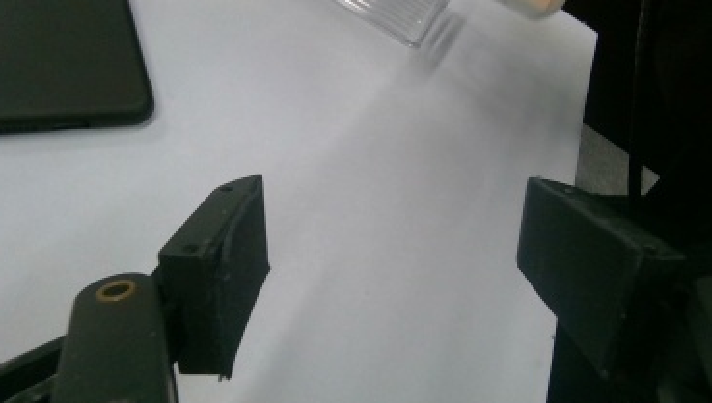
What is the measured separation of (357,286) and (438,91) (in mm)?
176

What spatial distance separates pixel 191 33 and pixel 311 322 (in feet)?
0.630

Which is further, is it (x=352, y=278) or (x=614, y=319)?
(x=352, y=278)

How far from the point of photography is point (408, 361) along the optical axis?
194 millimetres

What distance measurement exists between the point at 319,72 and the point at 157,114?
0.357 feet

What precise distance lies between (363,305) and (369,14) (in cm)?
24.2

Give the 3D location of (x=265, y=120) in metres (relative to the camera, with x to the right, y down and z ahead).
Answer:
(-0.053, -0.047, 0.241)

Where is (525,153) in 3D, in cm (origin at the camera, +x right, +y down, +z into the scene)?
(12.6, -3.6, 31.2)

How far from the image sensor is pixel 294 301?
7.50 inches

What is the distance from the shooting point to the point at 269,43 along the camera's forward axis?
27.7 cm

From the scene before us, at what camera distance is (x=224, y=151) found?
0.220 m

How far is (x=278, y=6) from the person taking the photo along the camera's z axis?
30.2 cm

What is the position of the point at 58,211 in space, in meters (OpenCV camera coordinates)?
(-0.126, 0.004, 0.175)

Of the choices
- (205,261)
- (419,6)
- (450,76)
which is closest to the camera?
(205,261)

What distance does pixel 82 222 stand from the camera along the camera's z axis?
6.93 inches

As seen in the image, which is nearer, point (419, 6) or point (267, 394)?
point (267, 394)

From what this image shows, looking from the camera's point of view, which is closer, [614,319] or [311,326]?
[614,319]

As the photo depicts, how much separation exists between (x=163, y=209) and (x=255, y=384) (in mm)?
89

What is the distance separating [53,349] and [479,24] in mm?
412

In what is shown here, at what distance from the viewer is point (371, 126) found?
269 millimetres

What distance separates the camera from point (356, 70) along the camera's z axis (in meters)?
0.295

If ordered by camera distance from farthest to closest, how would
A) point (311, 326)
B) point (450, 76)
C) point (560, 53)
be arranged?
point (560, 53)
point (450, 76)
point (311, 326)

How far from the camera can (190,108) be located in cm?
22.7
